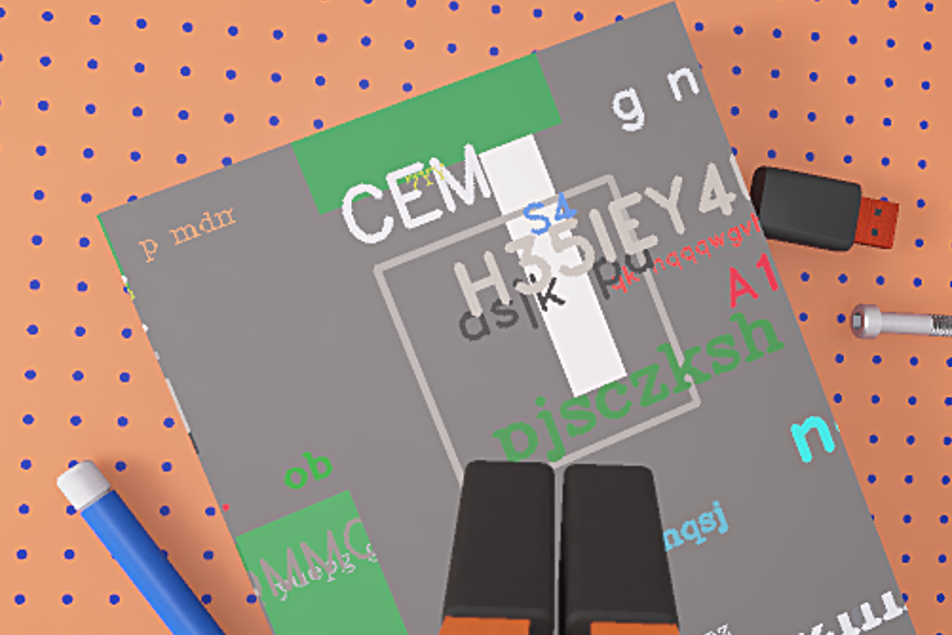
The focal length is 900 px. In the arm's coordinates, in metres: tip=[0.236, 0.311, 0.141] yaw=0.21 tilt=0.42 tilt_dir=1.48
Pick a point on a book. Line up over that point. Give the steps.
Book: at (519, 333)
Going straight down, the gripper lands at: (489, 405)
Offset right in the image ~ 0.006 m
Offset up in the image ~ 0.017 m
Image right, in the arm's axes = (cos(yaw), sin(yaw)) = (cos(0.21), sin(0.21)) = (0.978, 0.208)
Image up, in the arm's axes = (-sin(yaw), cos(yaw)) = (-0.208, 0.978)
Move = offset right * image right + offset up * image up = 0.006 * (0.978, 0.208) + 0.017 * (-0.208, 0.978) = (0.002, 0.018) m
New position = tip + move = (0.236, 0.311) + (0.002, 0.018) = (0.238, 0.329) m
Length of the move = sqrt(0.002**2 + 0.018**2) = 0.018 m
Lined up before moving (within 0.02 m)? 0.018 < 0.02, so yes
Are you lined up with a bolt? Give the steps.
Bolt: at (924, 324)
Going straight down, the gripper lands at: (489, 405)
Offset right in the image ~ 0.115 m
Offset up in the image ~ 0.021 m
Image right, in the arm's axes = (cos(yaw), sin(yaw)) = (cos(0.21), sin(0.21)) = (0.978, 0.208)
Image up, in the arm's axes = (-sin(yaw), cos(yaw)) = (-0.208, 0.978)
Move = offset right * image right + offset up * image up = 0.115 * (0.978, 0.208) + 0.021 * (-0.208, 0.978) = (0.108, 0.044) m
New position = tip + move = (0.236, 0.311) + (0.108, 0.044) = (0.344, 0.355) m
Length of the move = sqrt(0.108**2 + 0.044**2) = 0.117 m
Lined up (within 0.02 m)? 0.117 >= 0.02, so no
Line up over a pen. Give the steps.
Pen: at (173, 601)
Going straight down, the gripper lands at: (489, 405)
Offset right in the image ~ -0.073 m
Offset up in the image ~ -0.048 m
Image right, in the arm's axes = (cos(yaw), sin(yaw)) = (cos(0.21), sin(0.21)) = (0.978, 0.208)
Image up, in the arm's axes = (-sin(yaw), cos(yaw)) = (-0.208, 0.978)
Move = offset right * image right + offset up * image up = -0.073 * (0.978, 0.208) + (-0.048) * (-0.208, 0.978) = (-0.061, -0.062) m
New position = tip + move = (0.236, 0.311) + (-0.061, -0.062) = (0.175, 0.249) m
Length of the move = sqrt((-0.061)**2 + (-0.062)**2) = 0.087 m
Lined up before moving (within 0.02 m)? 0.087 >= 0.02, so no
